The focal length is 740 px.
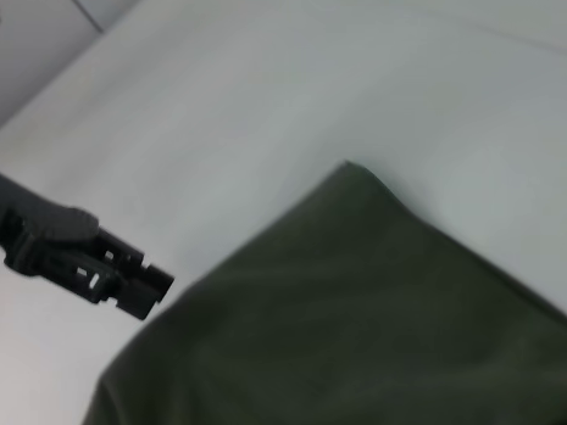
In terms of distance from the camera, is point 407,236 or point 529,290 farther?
point 407,236

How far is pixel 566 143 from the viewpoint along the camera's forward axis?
443 millimetres

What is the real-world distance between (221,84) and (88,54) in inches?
9.26

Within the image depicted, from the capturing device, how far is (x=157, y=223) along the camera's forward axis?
598mm

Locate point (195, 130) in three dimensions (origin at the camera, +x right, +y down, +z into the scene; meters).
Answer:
(-0.076, -0.072, 0.651)

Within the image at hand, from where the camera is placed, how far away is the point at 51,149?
75.3 centimetres

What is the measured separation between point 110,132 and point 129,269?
0.282 meters

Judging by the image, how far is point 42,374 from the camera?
56.4 centimetres

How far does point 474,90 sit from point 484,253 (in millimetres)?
137

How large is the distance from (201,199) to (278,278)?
12.0 centimetres

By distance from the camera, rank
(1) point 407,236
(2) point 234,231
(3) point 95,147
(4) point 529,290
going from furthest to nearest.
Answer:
(3) point 95,147
(2) point 234,231
(1) point 407,236
(4) point 529,290

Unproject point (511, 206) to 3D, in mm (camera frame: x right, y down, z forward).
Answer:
(137, -4, 435)

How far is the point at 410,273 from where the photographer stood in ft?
1.453

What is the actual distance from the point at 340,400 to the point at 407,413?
42mm

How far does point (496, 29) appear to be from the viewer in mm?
532

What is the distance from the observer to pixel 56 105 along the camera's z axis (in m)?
0.802

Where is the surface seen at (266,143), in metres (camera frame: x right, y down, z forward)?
(-0.013, -0.055, 0.579)

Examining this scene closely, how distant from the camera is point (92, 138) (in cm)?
72.9

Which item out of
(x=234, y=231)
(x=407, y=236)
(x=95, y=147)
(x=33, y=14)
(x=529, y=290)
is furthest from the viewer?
(x=33, y=14)

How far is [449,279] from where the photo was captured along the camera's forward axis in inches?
16.82

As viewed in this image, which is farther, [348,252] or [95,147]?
[95,147]

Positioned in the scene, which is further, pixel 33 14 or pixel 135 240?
pixel 33 14

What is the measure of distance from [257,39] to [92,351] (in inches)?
12.47
